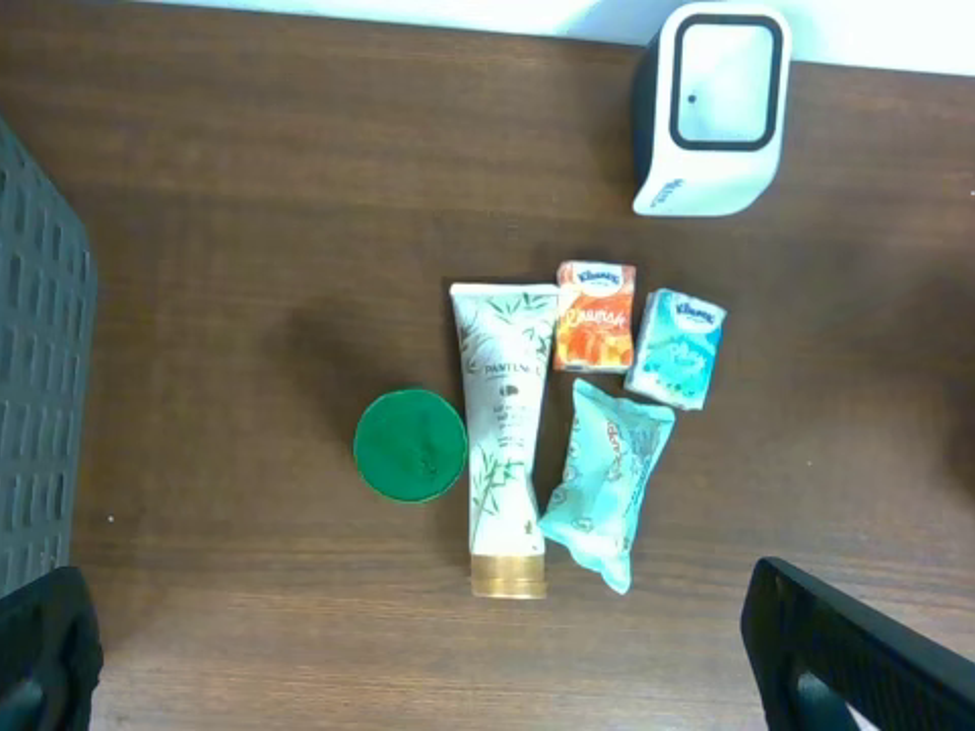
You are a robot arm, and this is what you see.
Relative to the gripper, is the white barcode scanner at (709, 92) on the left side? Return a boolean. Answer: False
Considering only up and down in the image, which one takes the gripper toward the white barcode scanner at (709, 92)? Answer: Up
